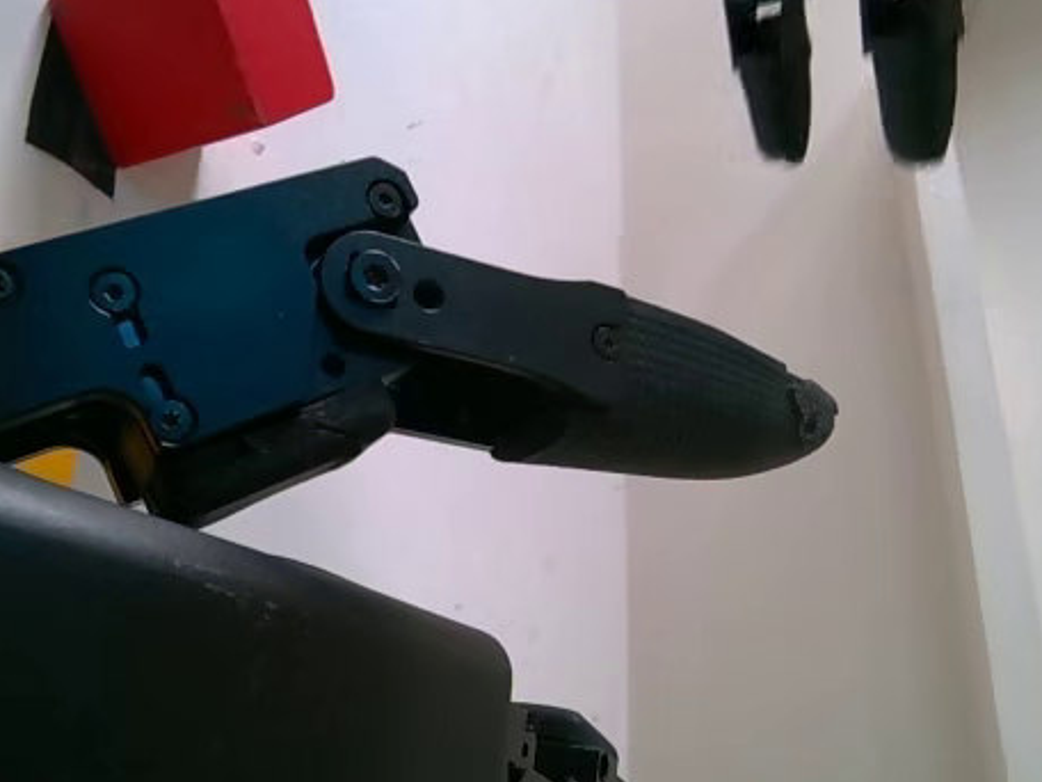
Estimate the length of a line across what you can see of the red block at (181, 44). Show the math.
Real size ≈ 6.1 cm
Opposite edges: (78, 79), (308, 2)
Size in pixels = √((308 - 78)² + (79 - 2)²) = 243 px
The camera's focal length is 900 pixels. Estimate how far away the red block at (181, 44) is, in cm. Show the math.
Distance = focal length · real size / size in pixels = 900 · 6.1 / 243 = 22.6 cm
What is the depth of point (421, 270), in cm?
8.9
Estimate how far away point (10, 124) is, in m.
0.211
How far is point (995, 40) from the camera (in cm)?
65.3
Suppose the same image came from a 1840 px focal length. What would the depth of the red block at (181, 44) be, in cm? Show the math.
Distance = focal length · real size / size in pixels = 1840 · 6.1 / 243 = 46.2 cm
